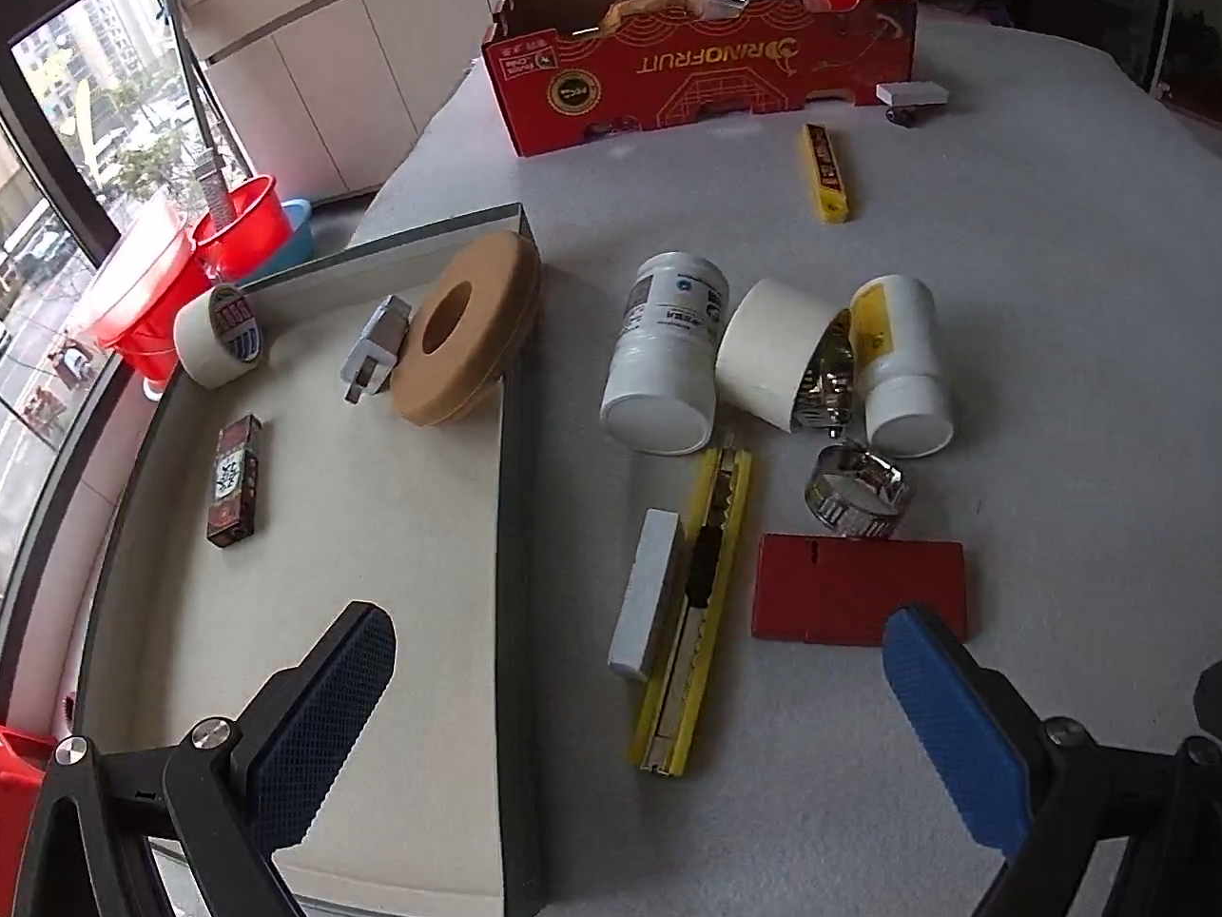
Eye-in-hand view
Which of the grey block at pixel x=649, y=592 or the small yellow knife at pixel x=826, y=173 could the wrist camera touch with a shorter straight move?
the grey block

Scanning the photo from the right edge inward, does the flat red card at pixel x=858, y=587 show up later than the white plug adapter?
no

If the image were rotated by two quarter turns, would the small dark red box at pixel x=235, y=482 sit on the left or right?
right

